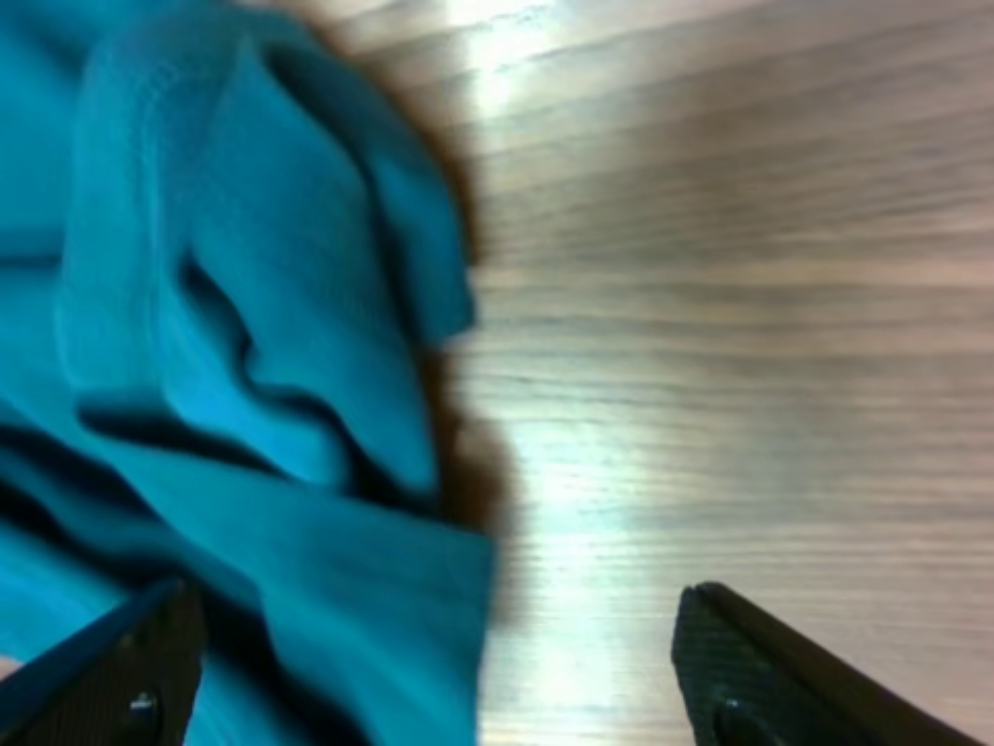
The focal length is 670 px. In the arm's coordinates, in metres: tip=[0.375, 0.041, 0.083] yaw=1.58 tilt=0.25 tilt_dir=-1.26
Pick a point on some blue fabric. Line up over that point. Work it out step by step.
Blue fabric: at (123, 270)
Where the gripper would land: (525, 334)
Offset right in the image: about -0.085 m
Offset up in the image: about 0.024 m
Image right, in the arm's axes = (cos(yaw), sin(yaw)) = (cos(1.58), sin(1.58)) = (-0.009, 1.000)
Image up, in the arm's axes = (-sin(yaw), cos(yaw)) = (-1.000, -0.009)
Move = offset right * image right + offset up * image up = -0.085 * (-0.009, 1.000) + 0.024 * (-1.000, -0.009) = (-0.023, -0.085) m
Target = tip + move = (0.375, 0.041) + (-0.023, -0.085) = (0.352, -0.044) m
Distance to move = sqrt((-0.023)^2 + (-0.085)^2) = 0.088 m
Lined up already (within 0.02 m)? 0.088 >= 0.02, so no
